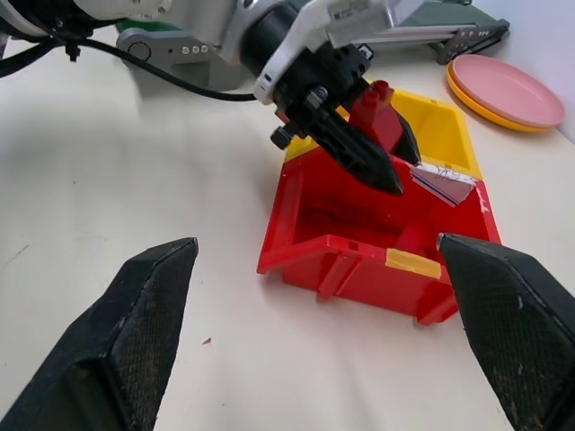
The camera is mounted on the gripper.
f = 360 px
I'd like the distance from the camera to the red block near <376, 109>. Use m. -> 0.21 metres
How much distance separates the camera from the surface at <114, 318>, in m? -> 0.06 metres
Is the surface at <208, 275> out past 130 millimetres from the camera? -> yes
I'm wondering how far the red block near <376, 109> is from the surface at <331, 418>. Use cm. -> 20 centimetres
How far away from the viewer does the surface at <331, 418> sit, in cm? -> 23 centimetres
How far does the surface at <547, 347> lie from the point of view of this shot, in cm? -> 6 centimetres
